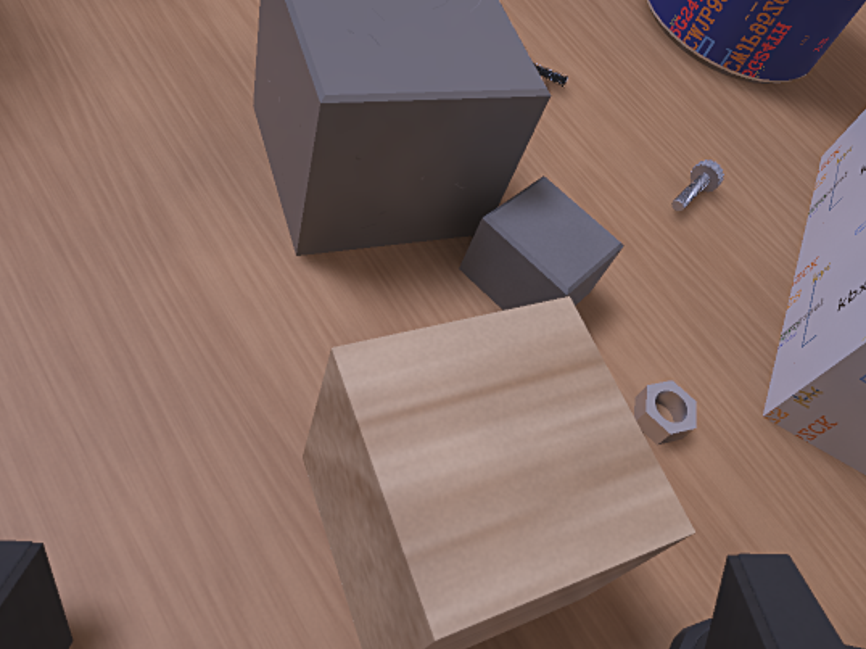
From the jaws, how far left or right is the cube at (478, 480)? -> 14 millimetres to the right
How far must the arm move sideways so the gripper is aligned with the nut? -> 63 millimetres to the right
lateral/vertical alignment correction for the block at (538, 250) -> 29 millimetres to the right, 26 millimetres up
